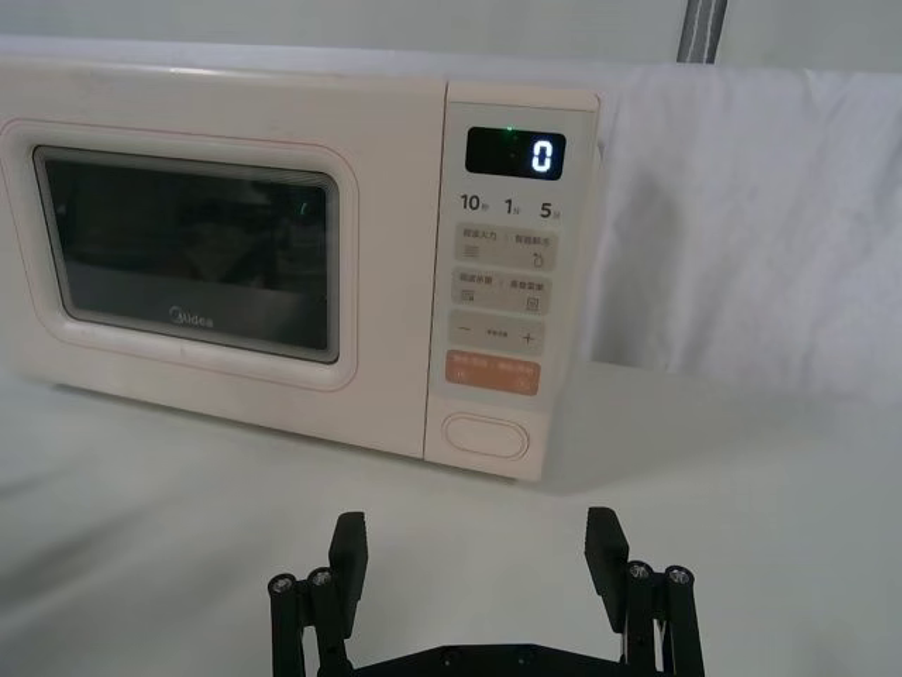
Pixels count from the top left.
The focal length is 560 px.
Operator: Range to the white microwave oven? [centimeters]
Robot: 33
